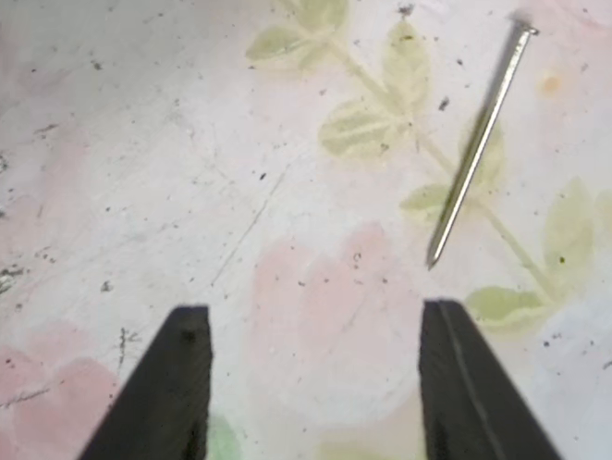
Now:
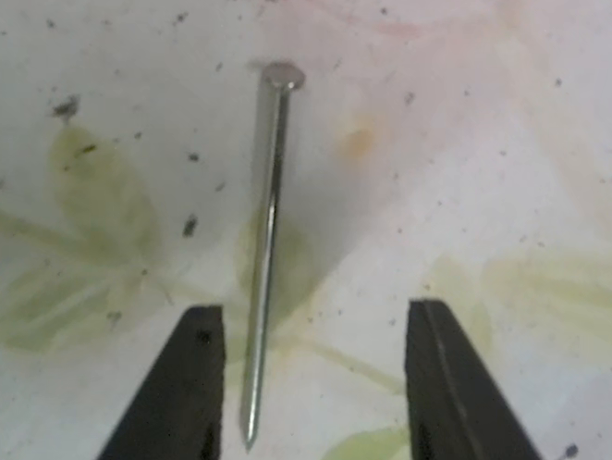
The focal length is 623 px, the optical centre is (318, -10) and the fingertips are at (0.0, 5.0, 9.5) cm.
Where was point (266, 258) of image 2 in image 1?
[481, 142]
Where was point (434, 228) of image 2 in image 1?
[576, 156]
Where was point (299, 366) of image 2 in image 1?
[474, 222]
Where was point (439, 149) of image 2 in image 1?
[592, 105]
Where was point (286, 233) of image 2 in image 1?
[494, 129]
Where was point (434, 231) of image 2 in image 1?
[576, 159]
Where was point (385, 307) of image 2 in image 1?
[534, 201]
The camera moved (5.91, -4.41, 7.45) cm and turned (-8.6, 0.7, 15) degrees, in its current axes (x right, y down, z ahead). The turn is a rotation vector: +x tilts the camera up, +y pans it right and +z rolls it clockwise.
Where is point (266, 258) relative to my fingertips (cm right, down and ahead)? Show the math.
Match in image 1: (481, 142)
Lens distortion: small
With the camera's turn undone = (481, 142) rotated by (8.6, -0.7, -15) degrees = (491, 2)
Parallax in y = 2 - 258 = -256 px
Pixels from centre = 2 - (-10) = 12 px
Depth = (focal length * move down - pixels from centre * move ahead) / parallax = (623 * (-4.41) - 12 * 7.45) / (-256) = (-2747.43 - 89.4) / (-256) = -2836.83 / (-256) = 11.1 cm
Right of the camera ~ -0.9 cm
Down from the camera ~ 4.5 cm
Offset = (right, down, depth) - fingertips = (-0.9, 4.5, 11.1) - (0.0, 5.0, 9.5) = (-0.9, -0.5, 1.6) cm
Would the fingertips close on that exact spot? no
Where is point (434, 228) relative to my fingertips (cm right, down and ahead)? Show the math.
Match in image 1: (576, 156)
Lens distortion: small
With the camera's turn undone = (576, 156) rotated by (8.6, -0.7, -15) degrees = (583, -9)
Parallax in y = -9 - 228 = -237 px
Pixels from centre = -9 - (-10) = 1 px
Depth = (focal length * move down - pixels from centre * move ahead) / parallax = (623 * (-4.41) - 1 * 7.45) / (-237) = (-2747.43 - 7.45) / (-237) = -2754.88 / (-237) = 11.6 cm
Right of the camera ~ 2.2 cm
Down from the camera ~ 4.2 cm
Offset = (right, down, depth) - fingertips = (2.2, 4.2, 11.6) - (0.0, 5.0, 9.5) = (2.2, -0.8, 2.1) cm
Would the fingertips close on that exact spot? no
